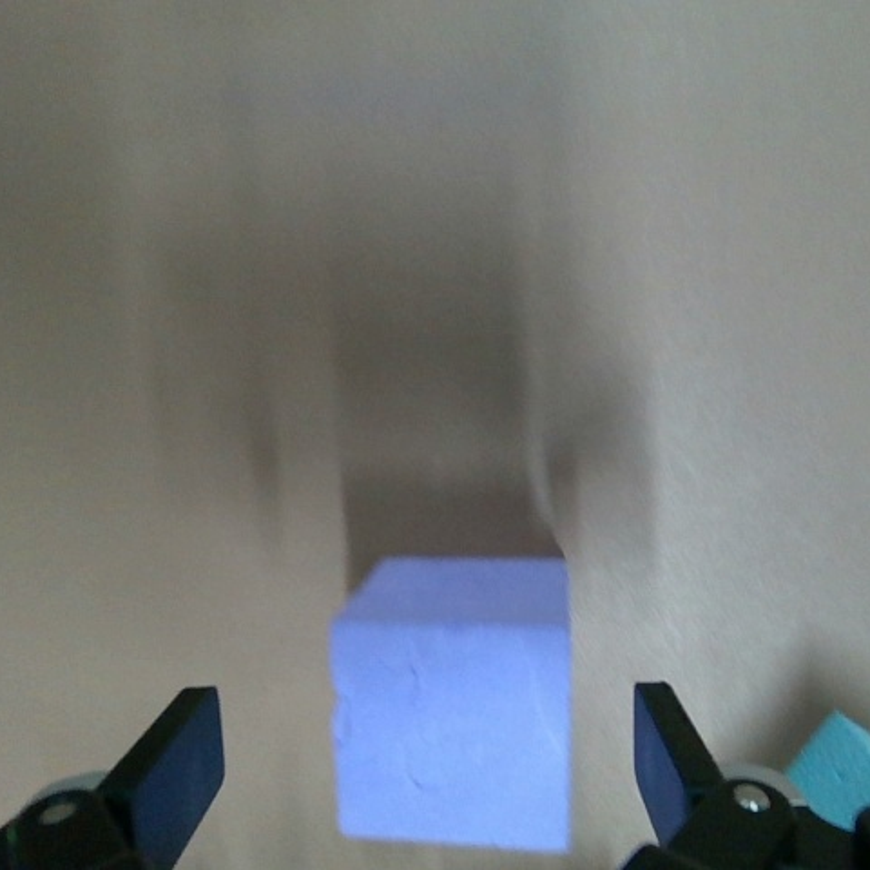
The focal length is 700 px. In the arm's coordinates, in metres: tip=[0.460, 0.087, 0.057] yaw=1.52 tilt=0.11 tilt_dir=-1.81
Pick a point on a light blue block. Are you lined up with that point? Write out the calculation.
Light blue block: pixel (448, 647)
Going straight down, the gripper lands at: (430, 690)
Offset right in the image ≈ 0.004 m
Offset up in the image ≈ 0.010 m
Image right, in the arm's axes = (cos(yaw), sin(yaw)) = (cos(1.52), sin(1.52)) = (0.051, 0.999)
Image up, in the arm's axes = (-sin(yaw), cos(yaw)) = (-0.999, 0.051)
Move = offset right × image right + offset up × image up = 0.004 × (0.051, 0.999) + 0.010 × (-0.999, 0.051) = (-0.010, 0.005) m
Target = tip + move = (0.460, 0.087) + (-0.010, 0.005) = (0.450, 0.092) m
Length of the move = √((-0.010)² + 0.005²) = 0.011 m
Lined up (within 0.02 m)? 0.011 < 0.02, so yes
